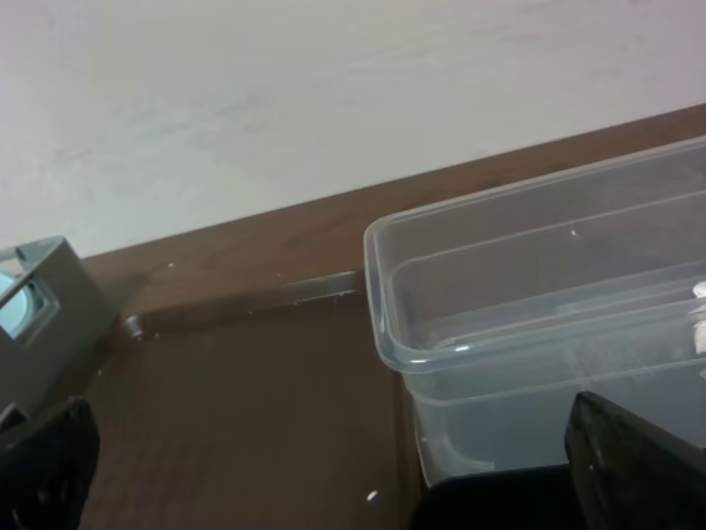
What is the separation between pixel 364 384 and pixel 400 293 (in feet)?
0.227

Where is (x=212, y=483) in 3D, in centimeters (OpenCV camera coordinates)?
(-8.8, 13.6, 29.2)

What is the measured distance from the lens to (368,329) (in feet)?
1.248

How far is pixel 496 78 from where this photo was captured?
0.554m

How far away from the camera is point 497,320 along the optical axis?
0.333 meters

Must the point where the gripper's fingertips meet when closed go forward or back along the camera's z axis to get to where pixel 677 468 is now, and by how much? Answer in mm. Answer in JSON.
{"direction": "back", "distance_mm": 26}

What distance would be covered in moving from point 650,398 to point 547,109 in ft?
1.428

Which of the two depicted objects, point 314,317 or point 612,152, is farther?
point 612,152

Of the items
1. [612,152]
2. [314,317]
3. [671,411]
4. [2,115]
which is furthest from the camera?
[2,115]

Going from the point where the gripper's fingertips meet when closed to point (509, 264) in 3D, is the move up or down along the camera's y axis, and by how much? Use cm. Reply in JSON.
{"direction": "up", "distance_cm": 3.5}

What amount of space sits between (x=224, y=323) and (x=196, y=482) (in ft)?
0.550

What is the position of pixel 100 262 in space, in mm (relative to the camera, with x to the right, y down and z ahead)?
(-353, -3, 643)

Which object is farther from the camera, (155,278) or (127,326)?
(155,278)

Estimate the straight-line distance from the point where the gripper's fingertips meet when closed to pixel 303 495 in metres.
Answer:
0.202

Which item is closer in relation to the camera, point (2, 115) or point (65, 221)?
point (2, 115)

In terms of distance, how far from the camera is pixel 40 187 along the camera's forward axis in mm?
625

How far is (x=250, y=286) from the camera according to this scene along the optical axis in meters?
0.486

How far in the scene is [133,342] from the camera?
0.451 m

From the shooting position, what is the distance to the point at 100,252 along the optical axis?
677mm

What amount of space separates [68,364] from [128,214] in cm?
27.9

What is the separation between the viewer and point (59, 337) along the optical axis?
1.380 feet

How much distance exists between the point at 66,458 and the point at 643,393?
228 mm

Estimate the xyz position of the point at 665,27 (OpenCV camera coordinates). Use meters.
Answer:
(0.334, -0.254, 0.528)

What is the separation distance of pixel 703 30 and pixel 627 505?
62.6cm

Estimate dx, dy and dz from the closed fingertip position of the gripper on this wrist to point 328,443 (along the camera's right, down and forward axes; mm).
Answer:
(-9, 77, 202)

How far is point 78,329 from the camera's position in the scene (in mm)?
444

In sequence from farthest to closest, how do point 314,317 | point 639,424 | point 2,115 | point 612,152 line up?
point 2,115, point 612,152, point 314,317, point 639,424
